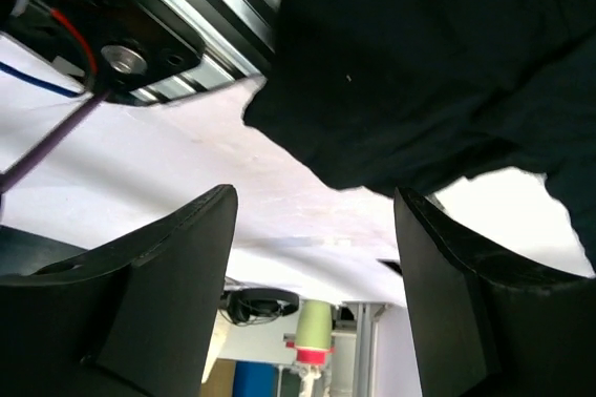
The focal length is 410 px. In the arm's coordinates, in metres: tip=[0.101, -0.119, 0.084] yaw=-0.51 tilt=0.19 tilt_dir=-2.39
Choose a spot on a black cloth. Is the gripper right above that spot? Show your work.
Black cloth: pixel (467, 35)
Going straight down, the gripper lands at: (323, 73)
Offset right in the image ≈ 0.057 m
Offset up in the image ≈ 0.017 m
Image right, in the arm's axes = (cos(yaw), sin(yaw)) = (cos(-0.51), sin(-0.51)) = (0.873, -0.488)
Image up, in the arm's axes = (-sin(yaw), cos(yaw)) = (0.488, 0.873)
Move = offset right · image right + offset up · image up = 0.057 · (0.873, -0.488) + 0.017 · (0.488, 0.873) = (0.058, -0.013) m
Target = tip + move = (0.101, -0.119) + (0.058, -0.013) = (0.159, -0.132) m
Distance to move = √(0.058² + (-0.013)²) = 0.059 m
Lined up (within 0.02 m)? 0.059 ≥ 0.02, so no
